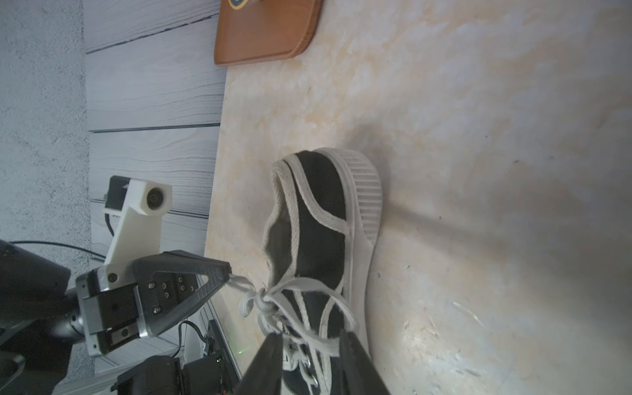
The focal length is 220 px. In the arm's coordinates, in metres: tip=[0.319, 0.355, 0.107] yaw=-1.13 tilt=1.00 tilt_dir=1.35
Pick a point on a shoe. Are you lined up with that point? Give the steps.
Shoe: at (323, 221)
Spot straight below the gripper: (417, 296)
Error right in the image ≈ -0.030 m
Error up in the image ≈ 0.047 m
Image right, in the arm's axes = (cos(yaw), sin(yaw)) = (cos(-1.13), sin(-1.13)) = (0.427, -0.904)
Image up, in the arm's axes = (-sin(yaw), cos(yaw)) = (0.904, 0.427)
Move = error right * image right + error up * image up = -0.030 * (0.427, -0.904) + 0.047 * (0.904, 0.427) = (0.030, 0.047) m
New position = tip + move = (0.319, 0.355) + (0.030, 0.047) = (0.349, 0.402) m
Distance to move = sqrt(0.030^2 + 0.047^2) = 0.056 m
Lined up (within 0.02 m)? 0.056 >= 0.02, so no
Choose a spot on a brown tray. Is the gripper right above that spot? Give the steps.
Brown tray: at (264, 32)
Spot straight below the gripper: (417, 296)
Error right in the image ≈ -0.202 m
Error up in the image ≈ 0.308 m
Image right, in the arm's axes = (cos(yaw), sin(yaw)) = (cos(-1.13), sin(-1.13)) = (0.427, -0.904)
Image up, in the arm's axes = (-sin(yaw), cos(yaw)) = (0.904, 0.427)
Move = error right * image right + error up * image up = -0.202 * (0.427, -0.904) + 0.308 * (0.904, 0.427) = (0.192, 0.314) m
New position = tip + move = (0.319, 0.355) + (0.192, 0.314) = (0.511, 0.669) m
Distance to move = sqrt(0.192^2 + 0.314^2) = 0.368 m
Lined up (within 0.02 m)? 0.368 >= 0.02, so no
